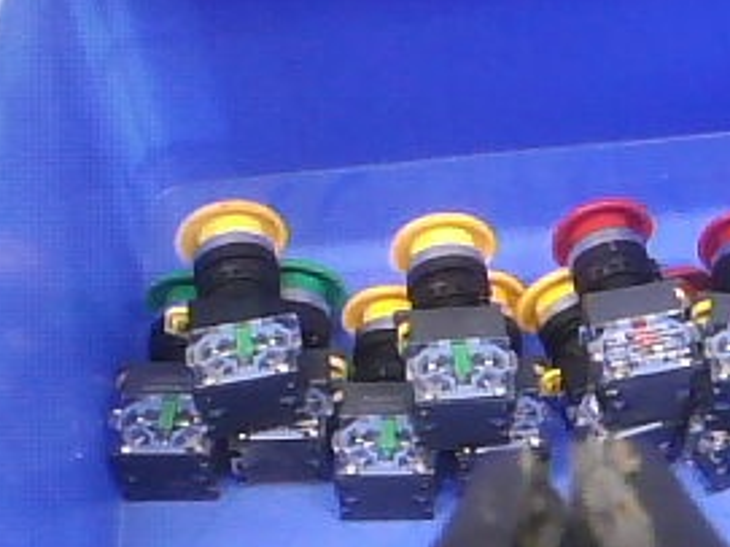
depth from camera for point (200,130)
55.2cm
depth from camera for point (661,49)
52.7cm
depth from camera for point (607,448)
10.9cm
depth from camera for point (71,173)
45.9cm
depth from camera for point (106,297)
48.6cm
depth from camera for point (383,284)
52.7cm
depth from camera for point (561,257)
47.7cm
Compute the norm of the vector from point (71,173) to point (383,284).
13.0cm
